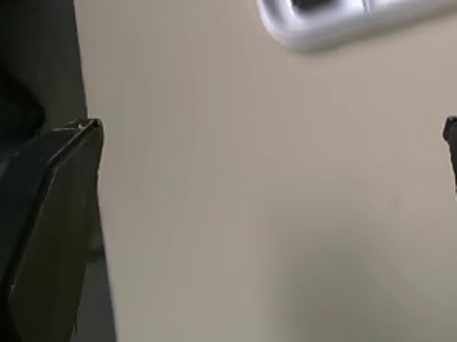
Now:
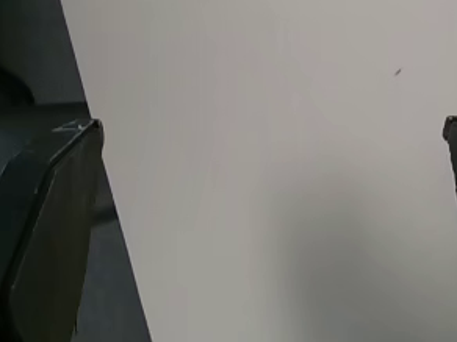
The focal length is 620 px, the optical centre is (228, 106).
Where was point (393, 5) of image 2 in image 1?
[400, 115]
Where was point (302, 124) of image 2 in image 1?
[299, 218]
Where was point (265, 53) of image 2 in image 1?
[271, 144]
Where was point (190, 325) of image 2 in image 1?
out of view
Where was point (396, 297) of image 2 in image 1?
out of view
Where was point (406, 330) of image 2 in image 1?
out of view
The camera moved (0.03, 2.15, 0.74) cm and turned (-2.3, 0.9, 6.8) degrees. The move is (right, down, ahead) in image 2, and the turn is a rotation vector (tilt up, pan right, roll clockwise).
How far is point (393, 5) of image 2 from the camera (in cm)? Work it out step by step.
In image 1: (400, 115)
Lens distortion: small
Without the rotation = (400, 115) rotated by (2.3, -0.9, -6.8) degrees = (388, 70)
Shift in y = 70 − 5 = 65 px
Pixels from centre = 70 − 106 = -36 px
Depth = (focal length × move down − pixels from centre × move ahead) ÷ shift = (620 × 2.15 − (-36) × 0.74) ÷ 65 = (1333 − (-26.64)) ÷ 65 = 1359.64 ÷ 65 = 20.9 cm
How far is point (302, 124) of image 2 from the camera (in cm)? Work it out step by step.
In image 1: (299, 218)
Lens distortion: small
Without the rotation = (299, 218) rotated by (2.3, -0.9, -6.8) degrees = (300, 184)
Shift in y = 184 − 124 = 60 px
Pixels from centre = 184 − 106 = 78 px
Depth = (focal length × move down − pixels from centre × move ahead) ÷ shift = (620 × 2.15 − 78 × 0.74) ÷ 60 = (1333 − 57.72) ÷ 60 = 1275.28 ÷ 60 = 21.3 cm
